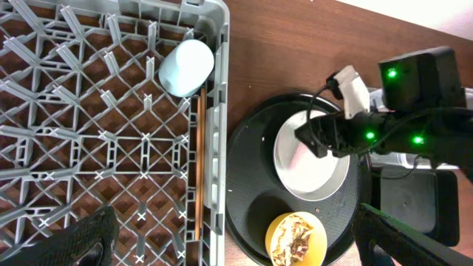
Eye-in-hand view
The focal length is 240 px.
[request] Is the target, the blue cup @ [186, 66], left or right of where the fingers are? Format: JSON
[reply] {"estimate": "left"}
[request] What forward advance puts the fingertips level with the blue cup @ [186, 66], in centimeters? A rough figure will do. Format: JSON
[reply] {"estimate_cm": 27}
